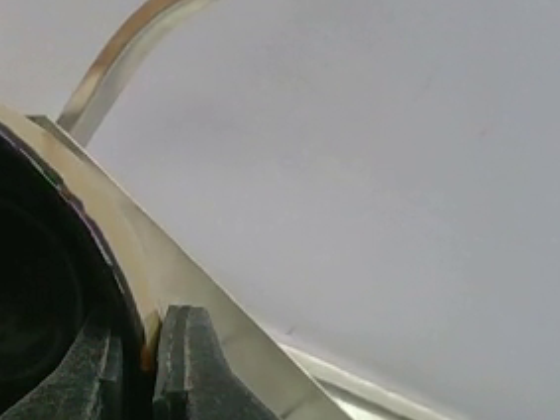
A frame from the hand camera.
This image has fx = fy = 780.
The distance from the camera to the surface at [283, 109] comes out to 405 mm.
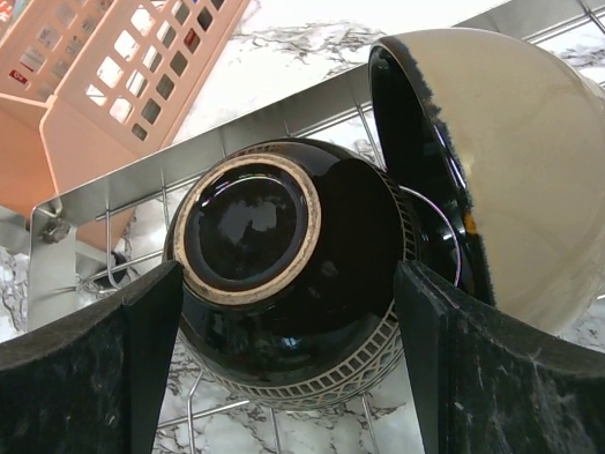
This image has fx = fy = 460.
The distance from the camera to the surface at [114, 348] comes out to 95 mm.
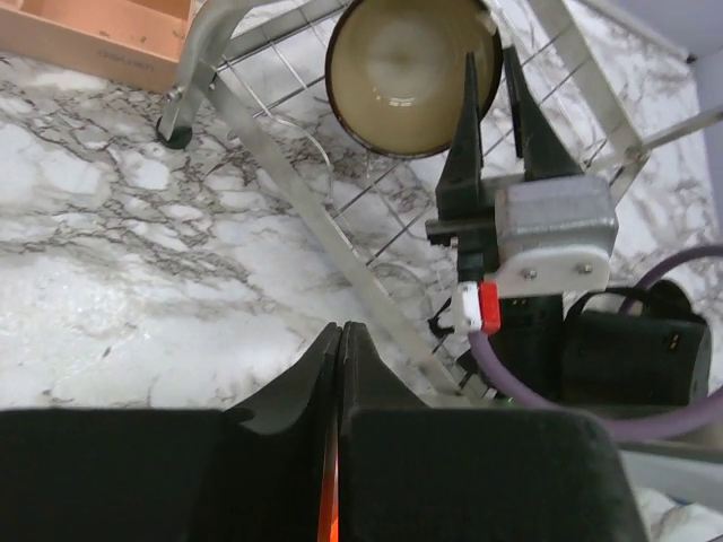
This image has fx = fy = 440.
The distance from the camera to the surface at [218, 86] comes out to 262 mm.
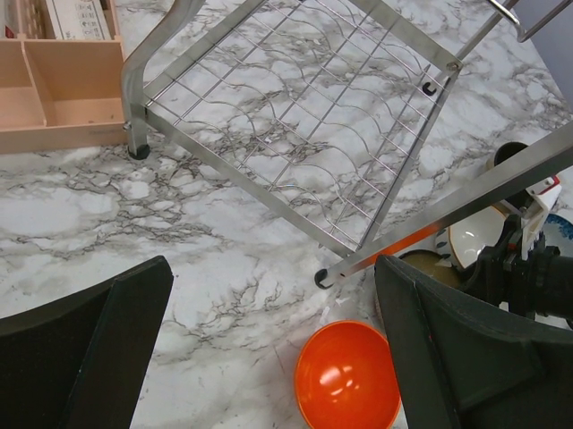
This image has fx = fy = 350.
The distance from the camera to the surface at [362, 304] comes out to 423 mm.
